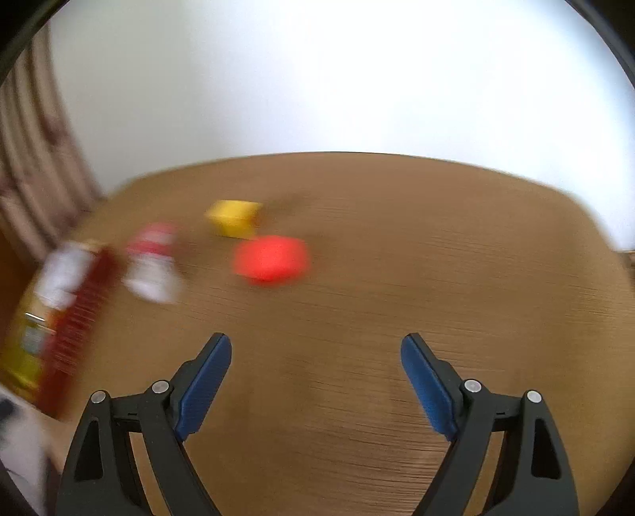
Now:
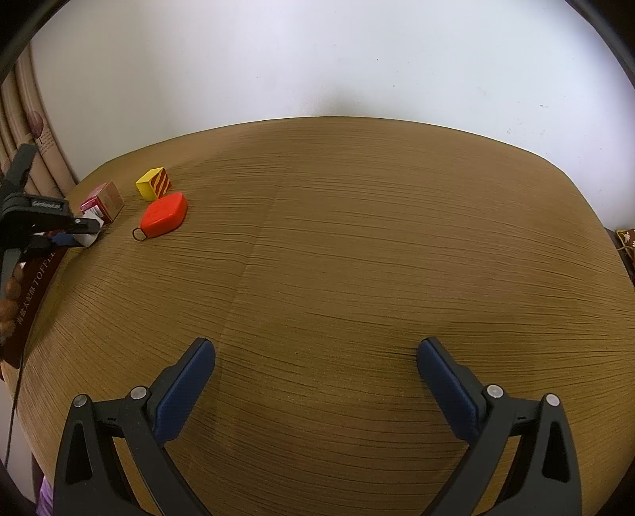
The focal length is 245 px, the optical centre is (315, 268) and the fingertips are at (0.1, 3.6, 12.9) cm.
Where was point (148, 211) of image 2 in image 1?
[249, 254]
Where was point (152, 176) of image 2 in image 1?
[251, 214]
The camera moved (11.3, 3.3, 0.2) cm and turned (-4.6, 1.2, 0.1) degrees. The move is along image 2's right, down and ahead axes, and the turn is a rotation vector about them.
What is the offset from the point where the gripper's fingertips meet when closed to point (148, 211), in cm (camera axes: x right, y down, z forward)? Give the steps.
In image 1: (249, 254)
Lens distortion: too large to triangulate
Depth by eye ≈ 19.8 cm
Right of the camera ≈ -16.7 cm
Down from the camera ≈ -5.7 cm
Offset = (right, down, depth) − fingertips = (-16.7, -5.7, 19.8) − (0.1, 3.6, 12.9) = (-16.8, -9.3, 6.9) cm
If I closed now, would that point be between the fingertips? no
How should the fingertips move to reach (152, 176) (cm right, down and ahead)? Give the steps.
In image 1: (251, 214)
Lens distortion: too large to triangulate
Depth by eye ≈ 22.1 cm
Right of the camera ≈ -18.7 cm
Down from the camera ≈ -10.5 cm
Offset = (right, down, depth) − fingertips = (-18.7, -10.5, 22.1) − (0.1, 3.6, 12.9) = (-18.8, -14.1, 9.2) cm
If I closed now, would that point be between the fingertips? no
